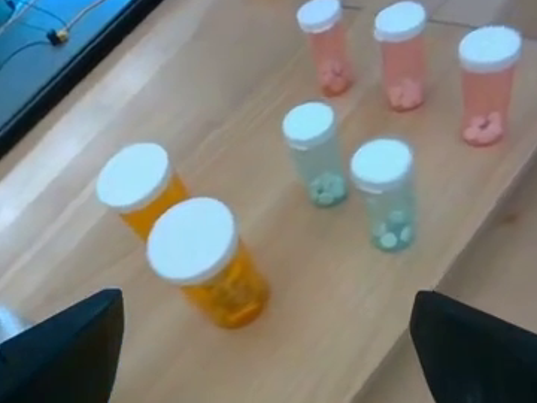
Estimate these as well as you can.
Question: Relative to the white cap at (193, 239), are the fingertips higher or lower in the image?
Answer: lower

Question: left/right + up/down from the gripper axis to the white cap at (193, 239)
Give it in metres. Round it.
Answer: 0.02 to the left / 0.02 down

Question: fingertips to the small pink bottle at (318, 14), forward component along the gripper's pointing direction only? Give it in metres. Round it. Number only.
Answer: 0.23

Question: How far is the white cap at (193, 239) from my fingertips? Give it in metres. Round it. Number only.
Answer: 0.12

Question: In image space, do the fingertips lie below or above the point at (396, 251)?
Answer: below

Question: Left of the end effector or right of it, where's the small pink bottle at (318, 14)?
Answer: right

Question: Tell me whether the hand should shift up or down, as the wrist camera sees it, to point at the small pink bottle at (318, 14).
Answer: up

